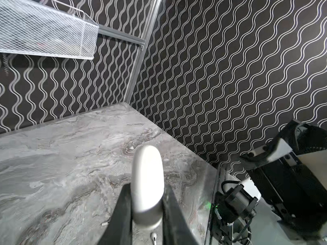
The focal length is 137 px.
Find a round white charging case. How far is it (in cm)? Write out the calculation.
Location: (147, 169)
Endpoints: (130, 187), (164, 187)
Size in pixels = 164 − 130 = 34 px
Physical size ≈ 2.0 cm
Depth = focal length × physical size / size in pixels = 137 × 2.0 / 34 = 8.1 cm
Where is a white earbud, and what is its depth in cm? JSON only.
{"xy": [153, 236], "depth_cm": 39.3}
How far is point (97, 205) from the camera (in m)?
0.409
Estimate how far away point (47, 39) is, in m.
0.361
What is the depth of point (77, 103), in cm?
70.7
